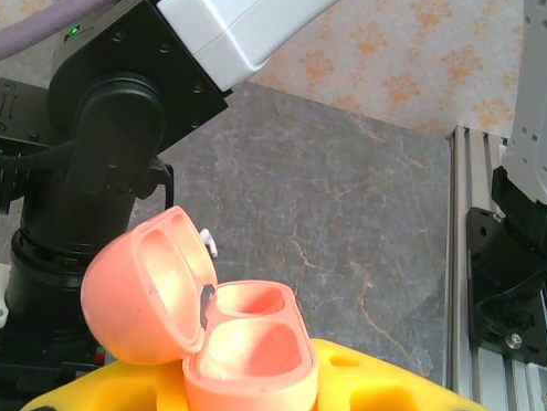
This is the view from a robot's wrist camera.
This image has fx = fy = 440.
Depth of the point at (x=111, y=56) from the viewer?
about 16.0 cm
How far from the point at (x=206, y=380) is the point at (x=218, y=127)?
about 56.0 cm
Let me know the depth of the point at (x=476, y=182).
about 60.7 cm
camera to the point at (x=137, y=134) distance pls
about 17.1 cm
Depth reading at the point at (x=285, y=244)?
about 46.1 cm
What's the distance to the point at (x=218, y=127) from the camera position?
about 60.1 cm
